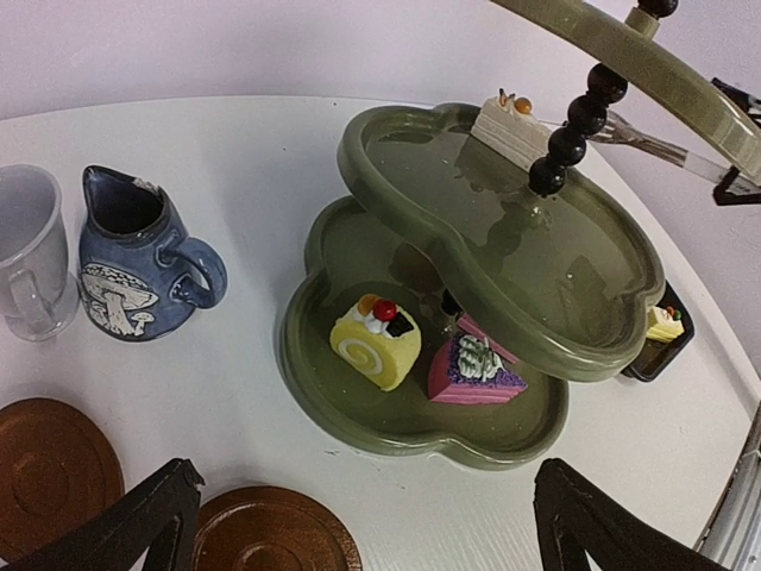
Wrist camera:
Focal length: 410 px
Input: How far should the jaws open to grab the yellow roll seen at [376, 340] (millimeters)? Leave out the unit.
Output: 57
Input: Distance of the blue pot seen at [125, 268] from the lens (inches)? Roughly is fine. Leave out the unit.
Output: 8
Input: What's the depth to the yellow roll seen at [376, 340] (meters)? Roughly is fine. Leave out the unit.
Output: 0.26
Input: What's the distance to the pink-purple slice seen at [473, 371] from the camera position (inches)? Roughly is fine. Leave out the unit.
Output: 11
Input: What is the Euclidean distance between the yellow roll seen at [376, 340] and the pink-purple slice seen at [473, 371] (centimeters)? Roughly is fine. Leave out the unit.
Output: 8
